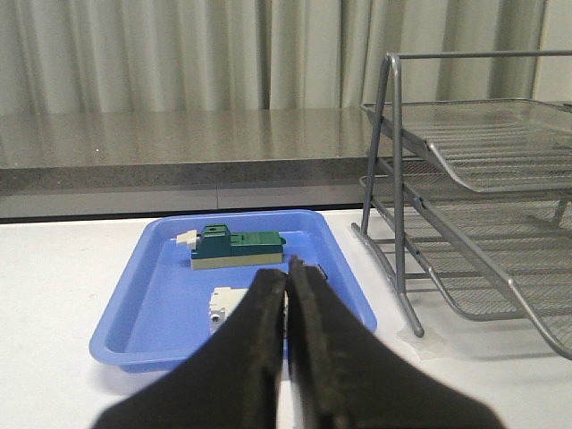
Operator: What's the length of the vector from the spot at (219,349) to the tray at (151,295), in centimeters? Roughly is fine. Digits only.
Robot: 47
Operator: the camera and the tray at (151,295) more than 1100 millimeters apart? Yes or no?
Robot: No
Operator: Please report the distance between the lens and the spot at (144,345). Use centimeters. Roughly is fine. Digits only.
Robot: 43
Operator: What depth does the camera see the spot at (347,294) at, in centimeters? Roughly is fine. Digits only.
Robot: 47
